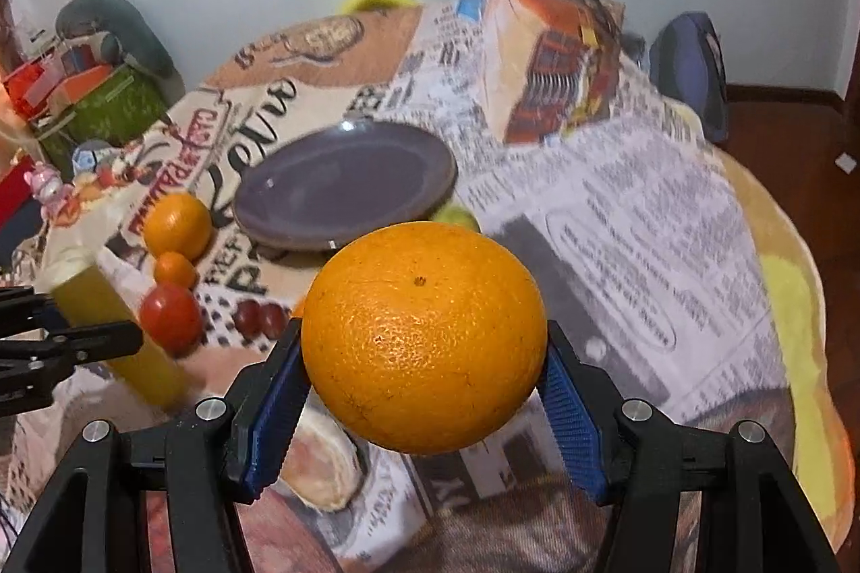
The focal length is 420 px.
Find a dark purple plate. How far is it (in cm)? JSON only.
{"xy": [351, 179], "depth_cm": 36.2}
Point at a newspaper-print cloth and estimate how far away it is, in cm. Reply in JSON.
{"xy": [460, 553], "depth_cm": 14.4}
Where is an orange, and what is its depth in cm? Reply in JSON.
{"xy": [423, 325], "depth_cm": 8.3}
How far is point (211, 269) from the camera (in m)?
0.312
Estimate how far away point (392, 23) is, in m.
0.615
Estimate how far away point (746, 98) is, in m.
1.287
